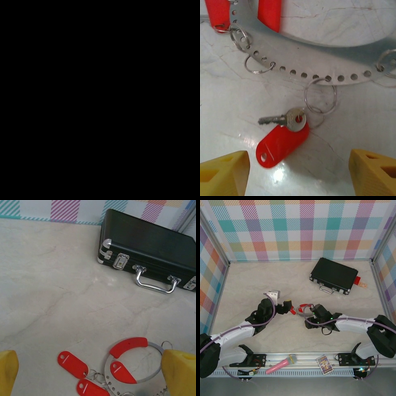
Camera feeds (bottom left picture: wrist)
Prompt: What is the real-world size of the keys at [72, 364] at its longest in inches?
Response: 1.9

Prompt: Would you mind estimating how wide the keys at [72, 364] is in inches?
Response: 0.9

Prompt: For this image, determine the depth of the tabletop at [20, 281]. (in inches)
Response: 11.8

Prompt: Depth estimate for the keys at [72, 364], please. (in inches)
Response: 9.0

